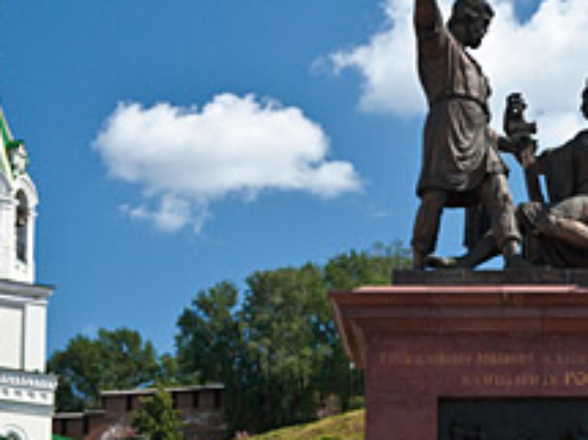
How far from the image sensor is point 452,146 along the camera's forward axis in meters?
19.8

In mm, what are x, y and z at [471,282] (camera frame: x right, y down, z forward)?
(1742, 618, 18716)

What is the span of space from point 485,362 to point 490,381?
19cm

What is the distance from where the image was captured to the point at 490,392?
18.3 metres

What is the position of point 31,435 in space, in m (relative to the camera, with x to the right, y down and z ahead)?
(-10.63, 8.80, 79.15)

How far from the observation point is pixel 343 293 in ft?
61.2

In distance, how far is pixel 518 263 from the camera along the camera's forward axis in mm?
18972

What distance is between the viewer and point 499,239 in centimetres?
1939

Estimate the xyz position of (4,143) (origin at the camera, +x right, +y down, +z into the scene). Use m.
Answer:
(-11.93, -3.17, 80.52)

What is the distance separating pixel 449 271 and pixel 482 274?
1.12 ft

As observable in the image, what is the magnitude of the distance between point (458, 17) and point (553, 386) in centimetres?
437

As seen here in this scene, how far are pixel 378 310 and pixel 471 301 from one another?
35.3 inches

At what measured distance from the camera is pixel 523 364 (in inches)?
721

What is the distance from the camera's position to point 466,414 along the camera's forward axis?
18348 mm

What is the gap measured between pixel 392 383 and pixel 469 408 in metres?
0.77

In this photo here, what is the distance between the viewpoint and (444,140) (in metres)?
19.8

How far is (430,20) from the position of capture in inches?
781
